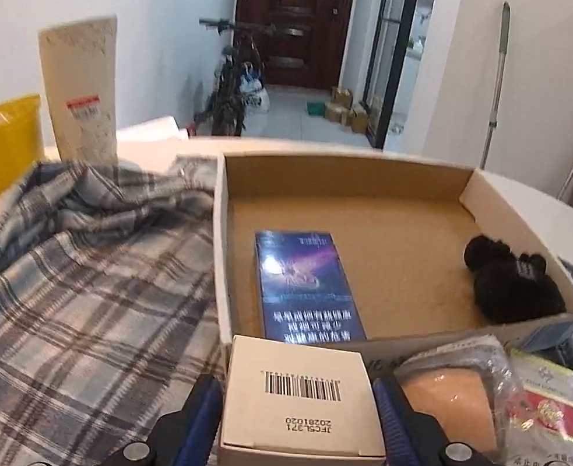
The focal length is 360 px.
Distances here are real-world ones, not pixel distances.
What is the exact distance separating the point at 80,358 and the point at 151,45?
1.749 meters

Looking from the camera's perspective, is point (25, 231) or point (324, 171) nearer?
point (25, 231)

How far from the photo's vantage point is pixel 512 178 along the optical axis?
4.867 feet

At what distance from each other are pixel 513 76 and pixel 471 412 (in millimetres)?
1610

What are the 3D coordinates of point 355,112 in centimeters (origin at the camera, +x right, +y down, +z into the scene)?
(56.6, -103.3, 287.8)

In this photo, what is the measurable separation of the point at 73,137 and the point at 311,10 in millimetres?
3919

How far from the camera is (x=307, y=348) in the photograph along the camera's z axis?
0.125 meters

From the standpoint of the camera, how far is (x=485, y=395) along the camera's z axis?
0.404ft

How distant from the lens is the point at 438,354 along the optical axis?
0.462ft

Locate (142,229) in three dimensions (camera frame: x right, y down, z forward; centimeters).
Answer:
(-11.0, -0.5, 26.0)

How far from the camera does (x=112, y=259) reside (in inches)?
9.21

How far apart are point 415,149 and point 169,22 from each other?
56.96 inches

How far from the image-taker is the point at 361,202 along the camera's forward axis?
0.312 meters

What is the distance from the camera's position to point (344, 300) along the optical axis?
0.189m

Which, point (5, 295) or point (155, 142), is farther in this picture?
point (155, 142)

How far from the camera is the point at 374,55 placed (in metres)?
2.720

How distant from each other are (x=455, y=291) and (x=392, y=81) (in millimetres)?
2432

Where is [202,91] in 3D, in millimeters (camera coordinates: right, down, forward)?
(-673, -1159, 2699)

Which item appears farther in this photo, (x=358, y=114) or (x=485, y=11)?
(x=358, y=114)

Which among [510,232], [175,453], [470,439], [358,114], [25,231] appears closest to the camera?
[175,453]

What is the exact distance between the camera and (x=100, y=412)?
0.142 metres

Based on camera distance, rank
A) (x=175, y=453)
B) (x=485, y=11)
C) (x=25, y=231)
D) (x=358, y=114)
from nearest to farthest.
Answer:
1. (x=175, y=453)
2. (x=25, y=231)
3. (x=485, y=11)
4. (x=358, y=114)

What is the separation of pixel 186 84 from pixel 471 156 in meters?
1.795
